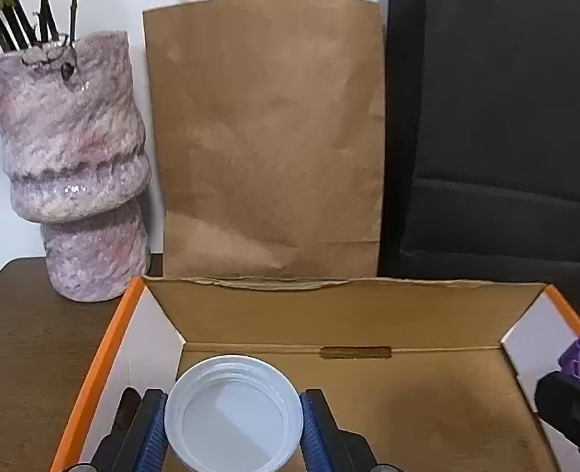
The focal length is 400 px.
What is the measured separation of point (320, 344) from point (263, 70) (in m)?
0.221

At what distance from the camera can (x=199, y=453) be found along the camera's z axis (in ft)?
0.306

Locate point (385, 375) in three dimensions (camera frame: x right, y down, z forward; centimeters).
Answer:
(7.4, 10.1, 27.9)

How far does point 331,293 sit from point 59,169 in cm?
21.8

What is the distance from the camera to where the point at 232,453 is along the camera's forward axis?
3.74 inches

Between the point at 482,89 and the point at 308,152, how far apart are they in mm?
152

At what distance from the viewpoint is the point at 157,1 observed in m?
0.315

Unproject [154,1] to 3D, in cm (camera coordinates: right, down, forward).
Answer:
(-11.5, -22.6, 31.4)

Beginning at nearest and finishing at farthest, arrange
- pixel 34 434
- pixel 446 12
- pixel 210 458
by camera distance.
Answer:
pixel 210 458 → pixel 34 434 → pixel 446 12

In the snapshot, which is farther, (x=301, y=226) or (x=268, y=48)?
(x=301, y=226)

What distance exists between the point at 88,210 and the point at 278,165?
158 millimetres

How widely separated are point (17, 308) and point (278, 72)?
32.8 centimetres

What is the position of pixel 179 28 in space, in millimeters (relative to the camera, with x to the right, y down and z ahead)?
(-85, -179, 296)

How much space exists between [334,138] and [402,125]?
5.7cm

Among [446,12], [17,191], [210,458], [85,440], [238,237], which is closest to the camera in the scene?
[210,458]

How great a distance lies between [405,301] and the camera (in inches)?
10.97

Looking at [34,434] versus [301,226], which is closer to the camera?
[34,434]

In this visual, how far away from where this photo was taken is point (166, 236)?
0.368 meters

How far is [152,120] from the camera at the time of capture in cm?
33.4

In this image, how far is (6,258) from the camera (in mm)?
426

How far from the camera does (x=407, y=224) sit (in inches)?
12.35

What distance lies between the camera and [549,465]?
0.661 ft
